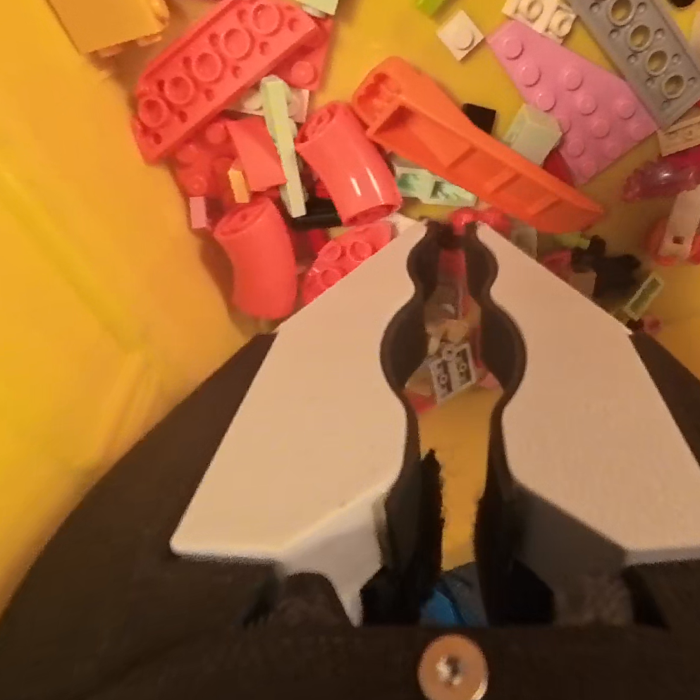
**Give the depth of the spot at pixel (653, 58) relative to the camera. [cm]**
12.1 cm

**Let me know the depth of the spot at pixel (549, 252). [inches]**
6.2 in

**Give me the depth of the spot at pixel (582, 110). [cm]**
12.9 cm

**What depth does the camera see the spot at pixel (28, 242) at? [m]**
0.098 m

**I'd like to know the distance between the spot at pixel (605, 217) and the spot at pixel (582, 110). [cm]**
3.8 cm

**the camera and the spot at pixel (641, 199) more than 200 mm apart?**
nope

